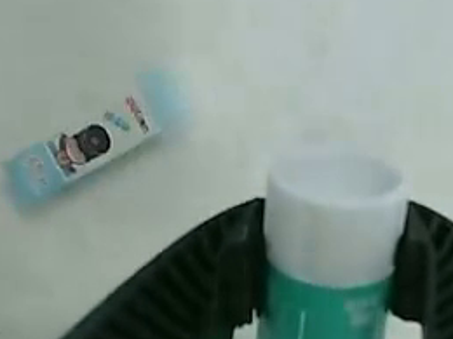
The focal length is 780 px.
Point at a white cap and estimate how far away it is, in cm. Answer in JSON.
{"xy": [331, 211], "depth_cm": 11.4}
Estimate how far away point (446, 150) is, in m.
0.254
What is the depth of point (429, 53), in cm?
25.3
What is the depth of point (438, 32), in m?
0.253
